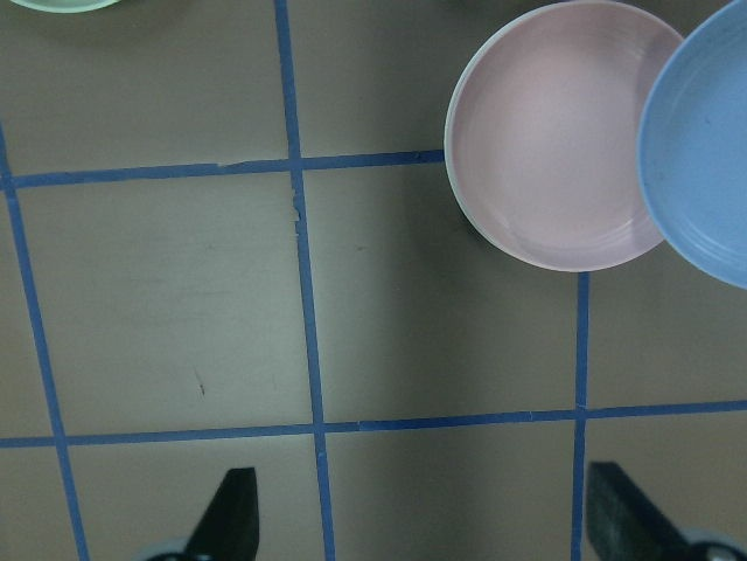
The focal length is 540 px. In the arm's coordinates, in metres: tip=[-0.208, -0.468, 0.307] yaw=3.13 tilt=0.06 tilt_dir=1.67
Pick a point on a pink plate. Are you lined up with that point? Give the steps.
Pink plate: at (549, 99)
Where the gripper would land: (390, 285)
Gap right in the image: about 0.128 m
Gap up in the image: about 0.149 m
Image right, in the arm's axes = (cos(yaw), sin(yaw)) = (cos(3.13), sin(3.13)) = (-1.000, 0.012)
Image up, in the arm's axes = (-sin(yaw), cos(yaw)) = (-0.012, -1.000)
Move = gap right * image right + gap up * image up = 0.128 * (-1.000, 0.012) + 0.149 * (-0.012, -1.000) = (-0.130, -0.147) m
Target = tip + move = (-0.208, -0.468) + (-0.130, -0.147) = (-0.338, -0.615) m
Length of the move = sqrt((-0.130)^2 + (-0.147)^2) = 0.196 m
Lined up (within 0.02 m)? 0.196 >= 0.02, so no
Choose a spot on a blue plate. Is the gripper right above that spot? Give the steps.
Blue plate: at (693, 122)
Where the gripper would land: (390, 285)
Gap right in the image: about 0.217 m
Gap up in the image: about 0.125 m
Image right, in the arm's axes = (cos(yaw), sin(yaw)) = (cos(3.13), sin(3.13)) = (-1.000, 0.012)
Image up, in the arm's axes = (-sin(yaw), cos(yaw)) = (-0.012, -1.000)
Move = gap right * image right + gap up * image up = 0.217 * (-1.000, 0.012) + 0.125 * (-0.012, -1.000) = (-0.218, -0.122) m
Target = tip + move = (-0.208, -0.468) + (-0.218, -0.122) = (-0.426, -0.590) m
Length of the move = sqrt((-0.218)^2 + (-0.122)^2) = 0.250 m
Lined up (within 0.02 m)? 0.250 >= 0.02, so no
